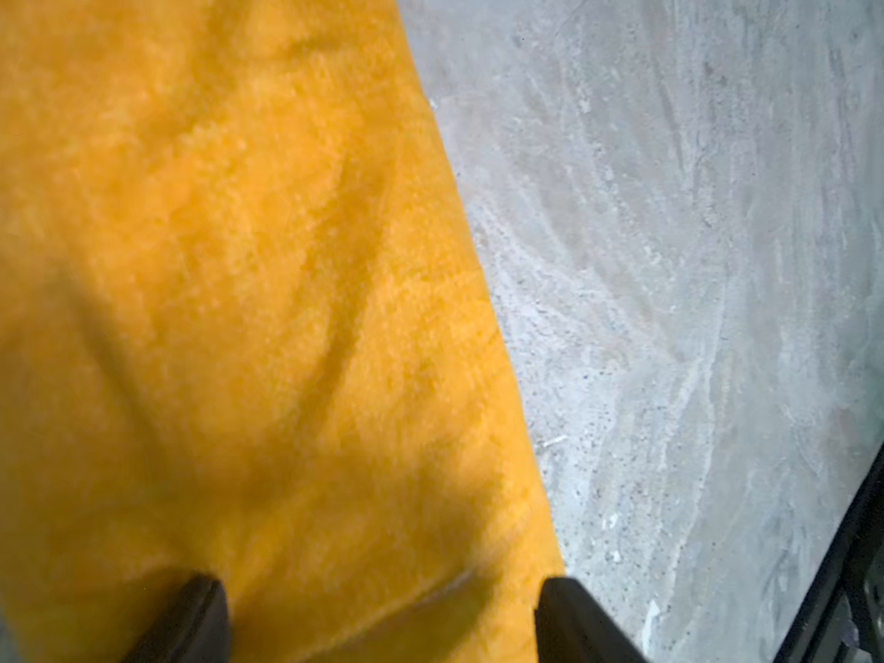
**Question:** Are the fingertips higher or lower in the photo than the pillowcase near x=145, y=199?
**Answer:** Lower

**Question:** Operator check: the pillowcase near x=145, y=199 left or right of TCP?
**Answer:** Left

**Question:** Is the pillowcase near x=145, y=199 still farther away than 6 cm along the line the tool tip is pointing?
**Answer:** Nope

